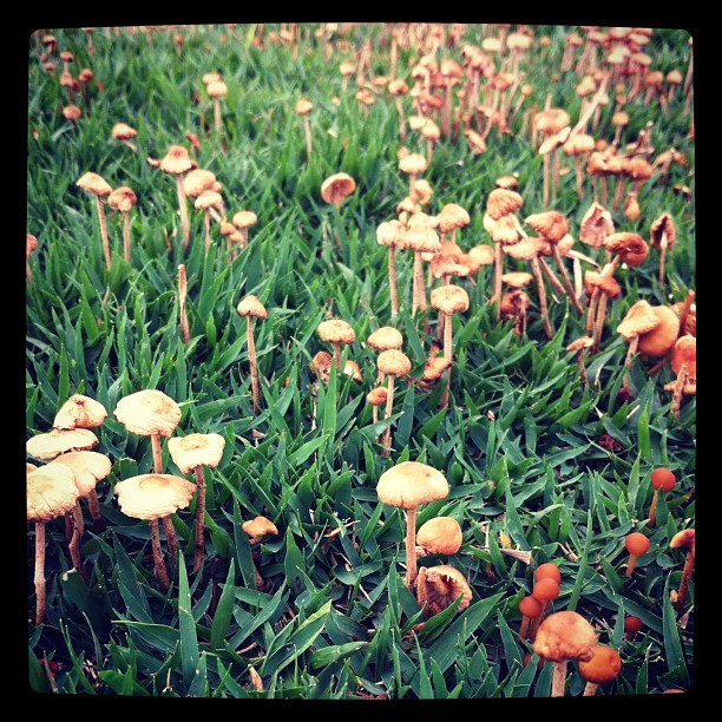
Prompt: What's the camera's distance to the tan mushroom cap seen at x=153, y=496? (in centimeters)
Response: Looks like 39.5 cm.

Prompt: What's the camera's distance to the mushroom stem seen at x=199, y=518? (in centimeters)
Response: Looks like 42.1 cm.

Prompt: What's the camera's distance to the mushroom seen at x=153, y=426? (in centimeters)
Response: Looks like 41.2 cm.

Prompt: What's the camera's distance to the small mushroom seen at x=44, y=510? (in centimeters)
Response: Looks like 39.1 cm.

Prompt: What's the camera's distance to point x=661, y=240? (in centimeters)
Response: Looks like 52.6 cm.

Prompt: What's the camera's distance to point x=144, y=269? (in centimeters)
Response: Looks like 50.7 cm.

